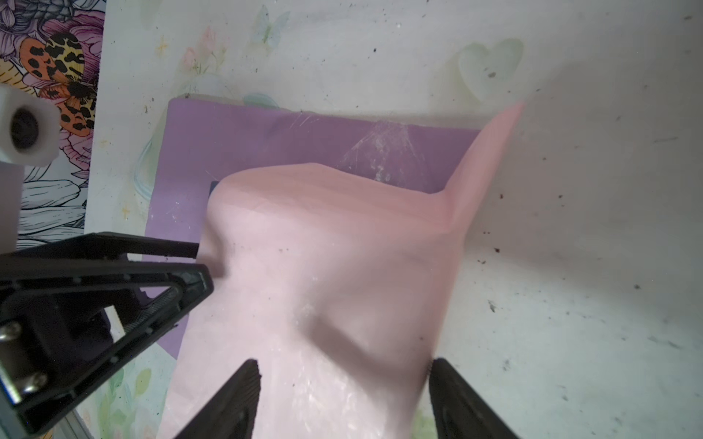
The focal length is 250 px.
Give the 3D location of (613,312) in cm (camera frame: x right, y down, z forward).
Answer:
(13.0, 3.6, 11.9)

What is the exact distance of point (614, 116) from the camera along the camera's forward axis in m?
0.119

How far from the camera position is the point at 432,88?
0.522ft

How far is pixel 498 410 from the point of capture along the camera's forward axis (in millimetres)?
140

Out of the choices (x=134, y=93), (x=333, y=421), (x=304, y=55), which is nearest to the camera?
(x=333, y=421)

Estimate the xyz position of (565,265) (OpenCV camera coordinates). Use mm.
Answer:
(114, 15, 127)

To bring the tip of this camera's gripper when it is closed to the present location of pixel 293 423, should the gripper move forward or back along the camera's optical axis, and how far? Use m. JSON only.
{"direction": "forward", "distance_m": 0.032}

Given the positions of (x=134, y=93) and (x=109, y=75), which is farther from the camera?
(x=109, y=75)

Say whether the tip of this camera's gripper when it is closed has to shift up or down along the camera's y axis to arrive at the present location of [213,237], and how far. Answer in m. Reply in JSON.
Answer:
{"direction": "up", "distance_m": 0.048}

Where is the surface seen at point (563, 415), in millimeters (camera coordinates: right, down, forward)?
(113, 88, 127)

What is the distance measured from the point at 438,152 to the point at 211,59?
270mm

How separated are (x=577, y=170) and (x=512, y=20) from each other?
0.087 metres

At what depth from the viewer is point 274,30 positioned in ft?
0.739

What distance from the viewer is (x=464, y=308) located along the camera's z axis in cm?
14.9

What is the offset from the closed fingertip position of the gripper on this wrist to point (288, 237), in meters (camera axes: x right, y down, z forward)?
(-0.027, -0.048, 0.027)

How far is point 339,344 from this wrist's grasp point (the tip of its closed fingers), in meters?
0.018

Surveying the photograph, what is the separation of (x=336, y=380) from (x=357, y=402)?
1.2 centimetres

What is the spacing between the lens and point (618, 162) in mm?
118

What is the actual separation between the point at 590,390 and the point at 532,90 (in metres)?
0.148

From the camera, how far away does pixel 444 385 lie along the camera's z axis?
8.0 cm

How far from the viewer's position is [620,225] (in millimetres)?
118

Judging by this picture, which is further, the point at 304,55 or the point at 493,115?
the point at 304,55

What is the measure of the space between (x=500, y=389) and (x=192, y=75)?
1.302ft

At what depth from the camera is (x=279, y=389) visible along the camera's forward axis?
129 millimetres

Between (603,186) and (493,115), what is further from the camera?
(493,115)

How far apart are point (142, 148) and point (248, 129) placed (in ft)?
0.689

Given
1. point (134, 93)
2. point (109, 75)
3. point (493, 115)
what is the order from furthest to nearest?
point (109, 75) > point (134, 93) > point (493, 115)
